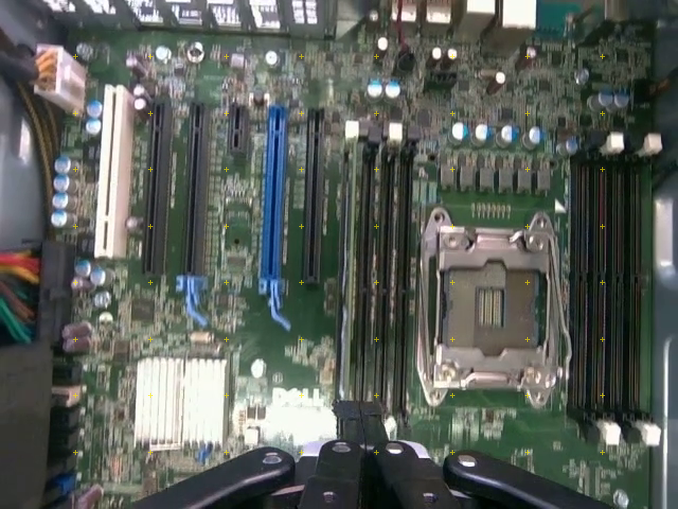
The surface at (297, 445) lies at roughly 22 centimetres from the camera.
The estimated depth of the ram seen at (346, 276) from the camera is 22 centimetres.
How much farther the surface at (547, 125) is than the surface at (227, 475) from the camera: 15 centimetres.
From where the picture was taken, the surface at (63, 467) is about 21 centimetres away.
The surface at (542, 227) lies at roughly 23 centimetres from the camera.
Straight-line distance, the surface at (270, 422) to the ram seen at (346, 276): 9 centimetres.
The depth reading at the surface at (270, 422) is 22 centimetres.
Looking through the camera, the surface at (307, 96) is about 23 centimetres away.
